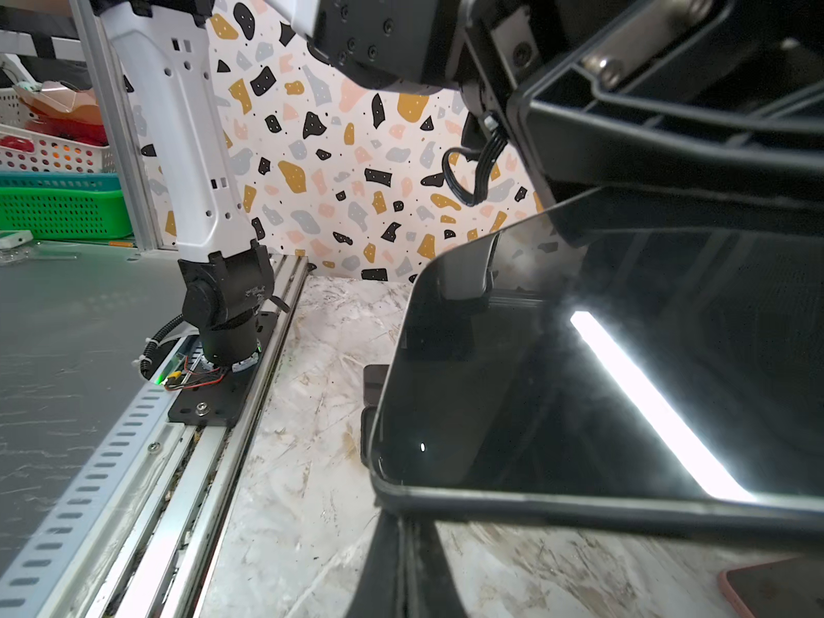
<question>How far left or right should I steer the arm to line up with the phone at pixel (775, 597)?
1: right by 32.0 centimeters 2: left by 32.0 centimeters</question>
<answer>1</answer>
<question>Give the vertical distance between the gripper's pointing direction and the phone at pixel (775, 597) in the hand-mounted camera view.
1: up by 25.6 centimeters 2: down by 25.6 centimeters</question>
<answer>2</answer>
<question>how far ahead along the gripper direction is the phone at pixel (775, 597)
1: 19.0 centimeters 2: 9.5 centimeters</question>
<answer>2</answer>
